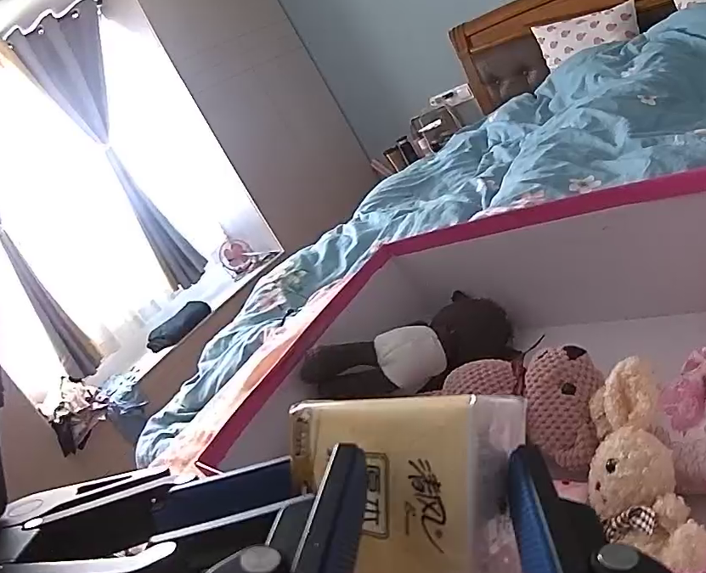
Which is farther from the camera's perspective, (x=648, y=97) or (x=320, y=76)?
(x=320, y=76)

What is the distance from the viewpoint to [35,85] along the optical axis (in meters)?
2.182

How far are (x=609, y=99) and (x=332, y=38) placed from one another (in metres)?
2.025

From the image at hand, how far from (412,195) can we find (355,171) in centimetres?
154.6

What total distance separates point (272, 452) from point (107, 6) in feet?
9.824

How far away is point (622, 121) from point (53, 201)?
7.862 ft

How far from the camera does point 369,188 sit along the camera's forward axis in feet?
10.052

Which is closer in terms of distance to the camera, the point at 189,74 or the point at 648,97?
the point at 648,97

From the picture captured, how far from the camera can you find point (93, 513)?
15.3cm

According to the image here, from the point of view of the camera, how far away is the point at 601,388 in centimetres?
23.4

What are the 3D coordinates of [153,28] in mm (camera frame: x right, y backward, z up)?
(-1053, -2299, 1312)

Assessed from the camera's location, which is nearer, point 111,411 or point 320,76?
point 111,411

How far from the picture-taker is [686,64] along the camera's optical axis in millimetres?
1147

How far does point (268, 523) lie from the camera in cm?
12.3

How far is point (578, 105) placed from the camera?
112.9cm

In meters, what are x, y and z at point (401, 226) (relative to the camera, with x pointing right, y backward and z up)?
(0.115, -1.255, 0.146)

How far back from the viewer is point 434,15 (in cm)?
225.5
